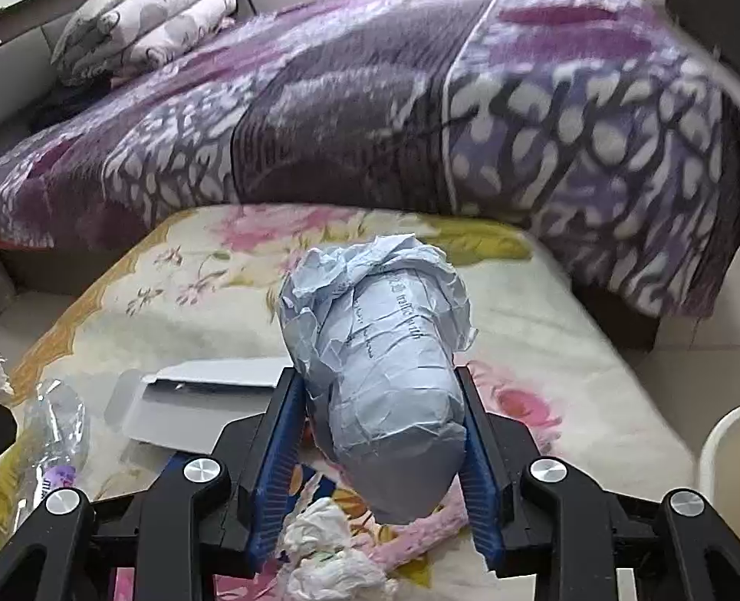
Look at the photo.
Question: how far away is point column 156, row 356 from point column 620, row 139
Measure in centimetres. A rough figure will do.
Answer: 44 centimetres

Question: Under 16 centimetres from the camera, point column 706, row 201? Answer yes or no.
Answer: no

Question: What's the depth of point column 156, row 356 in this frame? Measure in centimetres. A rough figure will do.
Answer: 37 centimetres

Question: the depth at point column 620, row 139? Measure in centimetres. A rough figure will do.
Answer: 35 centimetres

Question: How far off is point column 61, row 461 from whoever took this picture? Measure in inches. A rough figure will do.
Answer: 10 inches

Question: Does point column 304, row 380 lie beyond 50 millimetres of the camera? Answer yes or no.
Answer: yes

